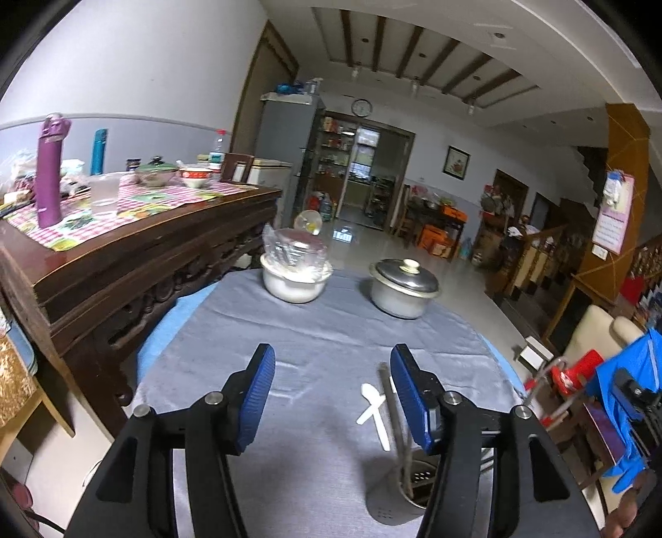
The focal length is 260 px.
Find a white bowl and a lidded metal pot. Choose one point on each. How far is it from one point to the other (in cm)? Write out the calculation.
White bowl: pixel (294, 286), depth ≈ 58.7 cm
Lidded metal pot: pixel (404, 290), depth ≈ 62.9 cm
Gap in the image plane ≈ 27.1 cm
Depth gap = 62.9 − 58.7 = 4.2 cm
Straight-line distance = √(gap in the image plane² + depth gap²) = √(27.1² + 4.2²) = 27.4 cm
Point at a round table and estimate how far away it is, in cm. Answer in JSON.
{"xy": [323, 331], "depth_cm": 55.2}
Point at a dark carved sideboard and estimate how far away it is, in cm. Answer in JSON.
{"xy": [137, 265], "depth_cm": 33.4}
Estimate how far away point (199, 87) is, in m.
1.31
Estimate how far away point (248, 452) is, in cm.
26.6
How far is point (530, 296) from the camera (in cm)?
253.8
